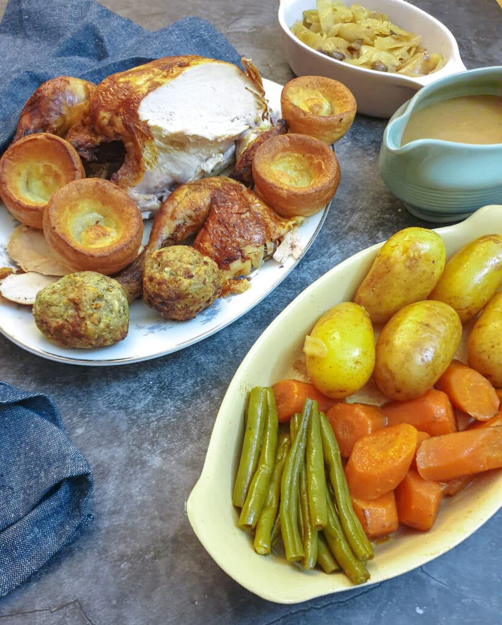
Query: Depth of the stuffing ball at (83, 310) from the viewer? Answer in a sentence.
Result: From where the picture was taken, the stuffing ball at (83, 310) is about 49.2 cm away.
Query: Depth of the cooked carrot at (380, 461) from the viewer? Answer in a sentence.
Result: From where the picture was taken, the cooked carrot at (380, 461) is about 43.7 cm away.
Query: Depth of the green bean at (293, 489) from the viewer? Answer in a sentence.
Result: From where the picture was taken, the green bean at (293, 489) is about 43.2 cm away.
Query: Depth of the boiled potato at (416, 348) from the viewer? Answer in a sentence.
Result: From where the picture was taken, the boiled potato at (416, 348) is about 46.0 cm away.
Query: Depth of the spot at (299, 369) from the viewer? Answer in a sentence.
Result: From where the picture was taken, the spot at (299, 369) is about 49.4 cm away.
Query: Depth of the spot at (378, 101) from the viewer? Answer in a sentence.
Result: From where the picture was taken, the spot at (378, 101) is about 70.3 cm away.
